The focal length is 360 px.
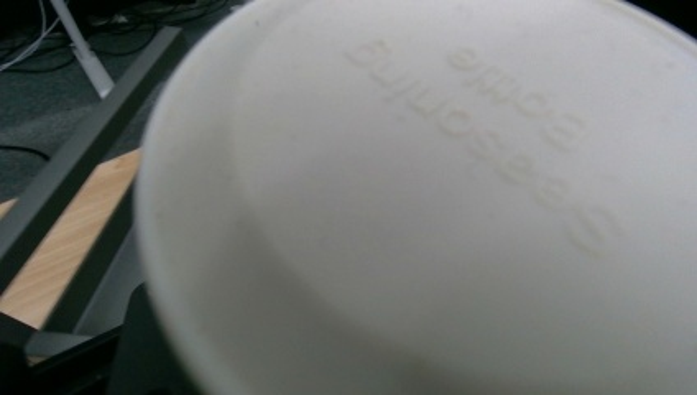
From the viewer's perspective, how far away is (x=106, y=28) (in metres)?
2.231

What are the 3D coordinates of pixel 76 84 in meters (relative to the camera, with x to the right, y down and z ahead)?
(-1.473, -0.611, 1.913)

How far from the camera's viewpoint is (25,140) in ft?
5.348

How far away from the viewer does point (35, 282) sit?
0.321m

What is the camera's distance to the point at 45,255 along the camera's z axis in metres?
0.337

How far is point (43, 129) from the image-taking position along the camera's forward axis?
1686 mm

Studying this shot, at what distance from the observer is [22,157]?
1565 mm

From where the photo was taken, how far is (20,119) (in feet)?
5.616

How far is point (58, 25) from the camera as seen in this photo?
2131 millimetres

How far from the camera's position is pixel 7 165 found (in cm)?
153.2
